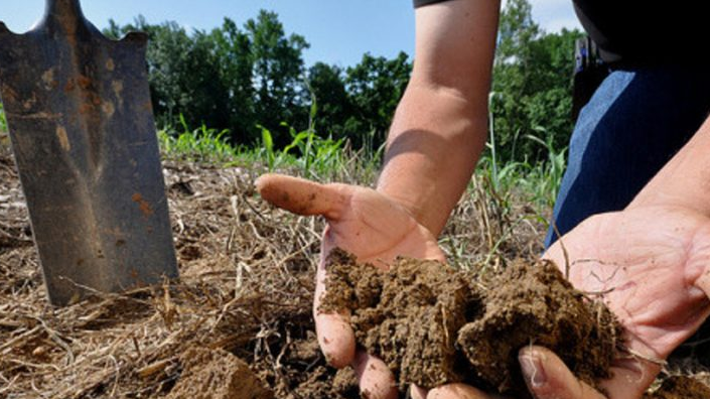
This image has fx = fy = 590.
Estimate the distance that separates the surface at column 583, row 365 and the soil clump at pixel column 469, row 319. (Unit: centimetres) 7.4
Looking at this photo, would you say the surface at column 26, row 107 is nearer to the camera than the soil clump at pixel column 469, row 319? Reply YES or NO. NO
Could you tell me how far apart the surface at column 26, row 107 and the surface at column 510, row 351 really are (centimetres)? 49.4
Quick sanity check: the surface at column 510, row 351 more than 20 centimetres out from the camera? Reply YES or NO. YES
